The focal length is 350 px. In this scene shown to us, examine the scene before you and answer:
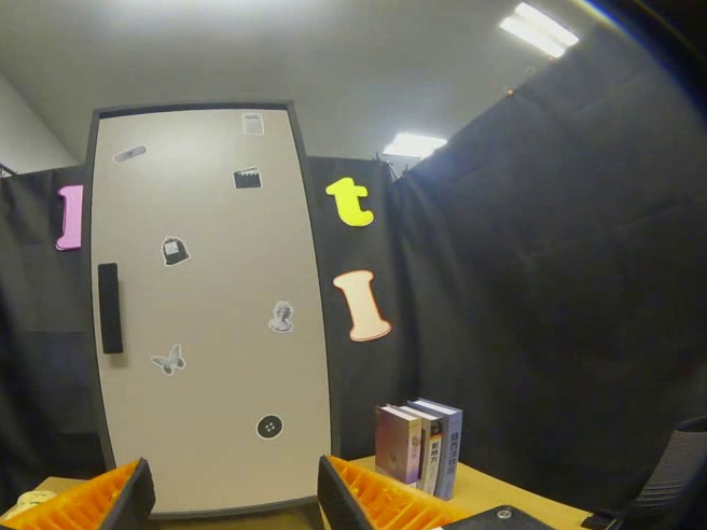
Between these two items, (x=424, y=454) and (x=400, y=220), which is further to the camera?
(x=400, y=220)

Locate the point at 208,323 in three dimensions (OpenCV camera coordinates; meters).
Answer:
(-0.195, 0.090, 0.442)

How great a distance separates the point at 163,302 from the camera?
0.42 meters

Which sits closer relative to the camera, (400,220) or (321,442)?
(321,442)

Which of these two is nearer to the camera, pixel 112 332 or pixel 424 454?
pixel 112 332

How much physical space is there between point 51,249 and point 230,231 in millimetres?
895

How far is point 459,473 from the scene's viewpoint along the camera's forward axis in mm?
666

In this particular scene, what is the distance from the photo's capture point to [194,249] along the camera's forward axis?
0.46m

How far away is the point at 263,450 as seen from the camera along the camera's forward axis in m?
0.43

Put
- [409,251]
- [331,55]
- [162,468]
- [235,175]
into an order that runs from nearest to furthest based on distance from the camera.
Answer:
[162,468]
[235,175]
[409,251]
[331,55]

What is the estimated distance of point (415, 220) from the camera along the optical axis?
4.354ft

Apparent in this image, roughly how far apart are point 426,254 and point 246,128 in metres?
0.87

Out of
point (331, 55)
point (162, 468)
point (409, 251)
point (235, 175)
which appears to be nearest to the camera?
point (162, 468)

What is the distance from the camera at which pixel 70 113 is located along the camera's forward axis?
66.62 inches

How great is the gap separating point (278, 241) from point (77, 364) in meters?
0.79

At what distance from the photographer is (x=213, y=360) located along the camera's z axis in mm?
434

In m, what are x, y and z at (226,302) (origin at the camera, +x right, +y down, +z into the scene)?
(-0.173, 0.057, 0.460)

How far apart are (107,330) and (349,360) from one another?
2.857 feet

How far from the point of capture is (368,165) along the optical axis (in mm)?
1460

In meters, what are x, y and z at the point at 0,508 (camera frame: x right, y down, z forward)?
(-0.963, 0.819, 0.366)

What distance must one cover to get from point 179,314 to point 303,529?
0.53m

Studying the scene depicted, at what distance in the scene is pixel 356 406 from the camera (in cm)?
107.8

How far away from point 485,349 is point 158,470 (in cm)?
91.0
